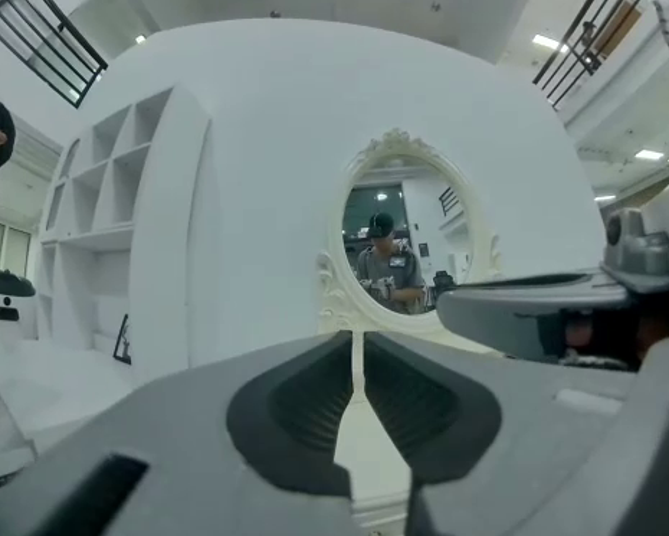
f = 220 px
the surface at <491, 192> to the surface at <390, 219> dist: 409 mm.
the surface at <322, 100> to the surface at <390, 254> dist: 729 mm.
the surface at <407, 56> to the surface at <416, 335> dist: 1301 mm.
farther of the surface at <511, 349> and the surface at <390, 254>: The surface at <390, 254>.
